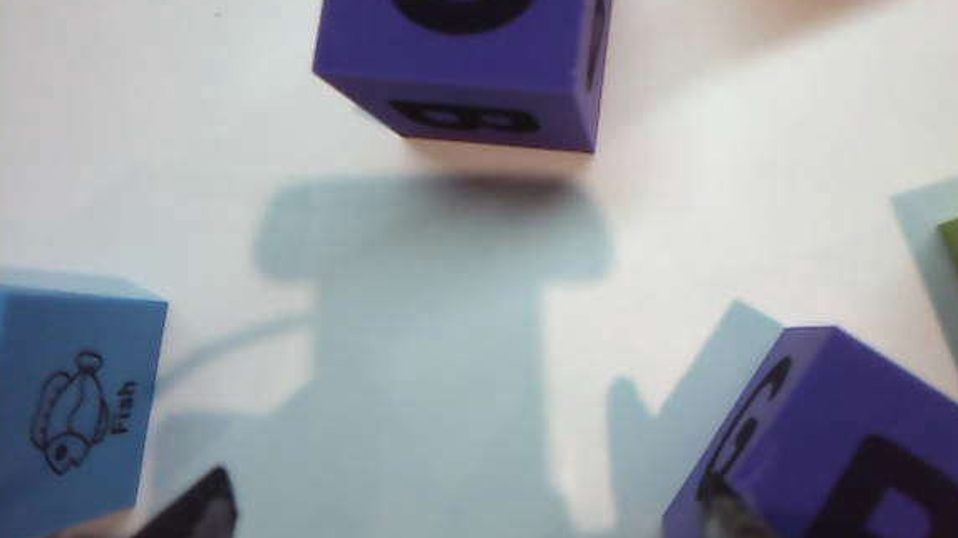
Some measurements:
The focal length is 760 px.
Query: What's the left-right separation from the fingertips to the fish drawing? (Unit: m)
Result: 0.091 m to the left
